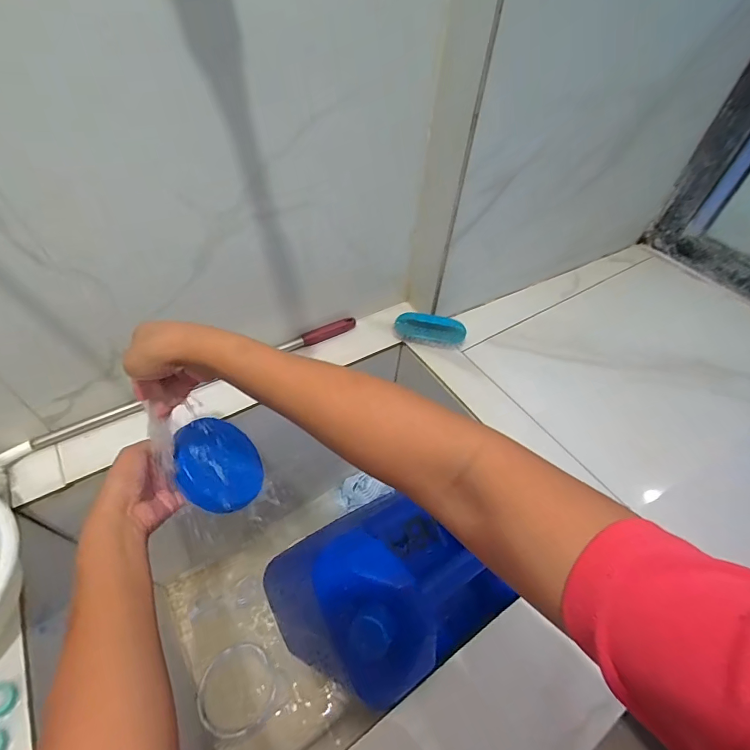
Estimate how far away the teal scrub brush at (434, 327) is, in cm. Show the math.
Edge pixels: (394, 324), (466, 335)
Actual span parallel to the image plane ≈ 12.7 cm
Span in pixels = √((466 - 394)² + (335 - 324)²) = 73 px
Focal length ≈ 410 px
Distance from the camera = focal length × actual span / span in pixels = 410 × 12.7 / 73 = 71.3 cm
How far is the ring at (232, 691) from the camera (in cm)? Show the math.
Edge pixels: (237, 644), (237, 738)
Actual span parallel to the image plane ≈ 16.2 cm
Span in pixels = 738 - 644 = 94 px
Distance from the camera = focal length × actual span / span in pixels = 410 × 16.2 / 94 = 70.7 cm
